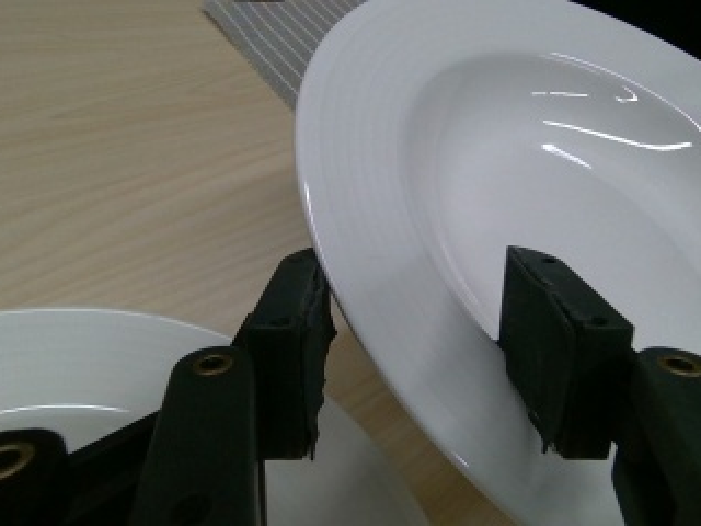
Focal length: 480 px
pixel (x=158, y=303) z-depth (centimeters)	19.9
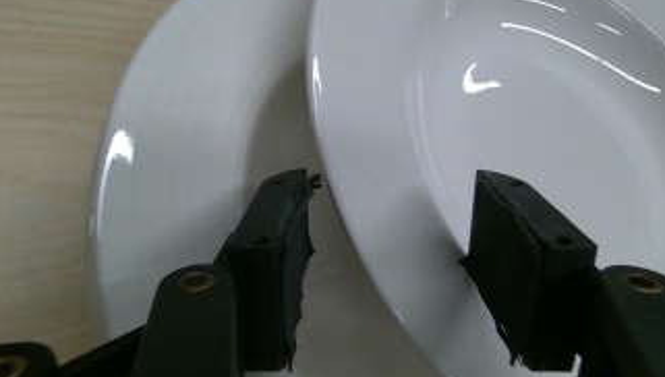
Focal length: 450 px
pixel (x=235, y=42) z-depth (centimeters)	11.9
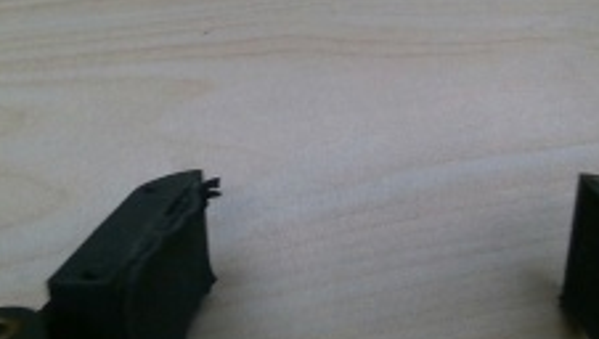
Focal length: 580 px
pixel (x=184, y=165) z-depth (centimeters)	12.0
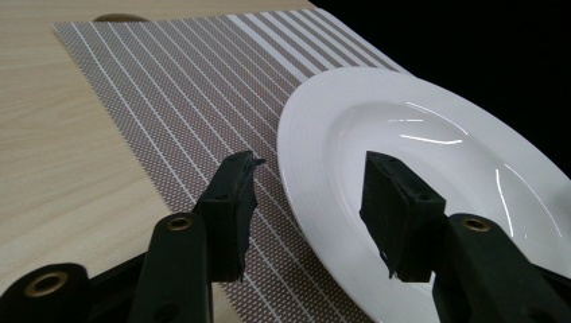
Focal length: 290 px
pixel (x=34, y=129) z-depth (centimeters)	15.9
